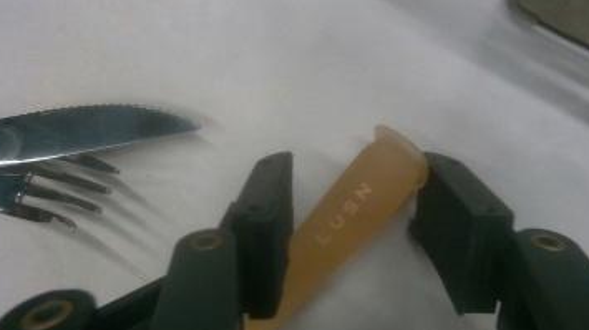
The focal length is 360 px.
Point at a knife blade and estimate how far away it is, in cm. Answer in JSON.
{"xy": [55, 133], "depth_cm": 10.8}
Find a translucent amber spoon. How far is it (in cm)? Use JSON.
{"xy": [385, 174], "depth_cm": 8.2}
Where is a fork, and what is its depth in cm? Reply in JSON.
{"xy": [4, 184], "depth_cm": 10.9}
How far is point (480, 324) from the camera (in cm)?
10.2
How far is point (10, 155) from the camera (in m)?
0.108
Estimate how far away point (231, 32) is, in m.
0.124
